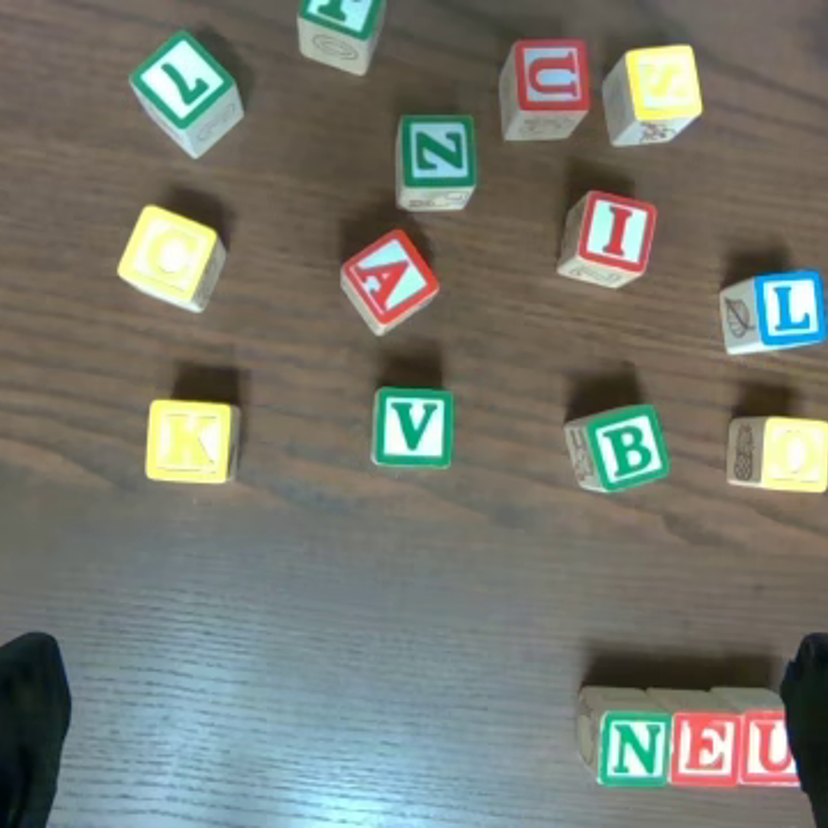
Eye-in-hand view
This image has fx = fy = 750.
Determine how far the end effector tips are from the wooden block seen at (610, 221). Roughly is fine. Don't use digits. two hundred fifty-two millimetres
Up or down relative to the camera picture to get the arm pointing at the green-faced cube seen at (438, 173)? up
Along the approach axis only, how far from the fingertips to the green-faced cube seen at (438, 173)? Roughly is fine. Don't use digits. two hundred forty millimetres
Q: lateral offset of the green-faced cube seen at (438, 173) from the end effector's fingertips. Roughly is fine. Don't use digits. right eight millimetres
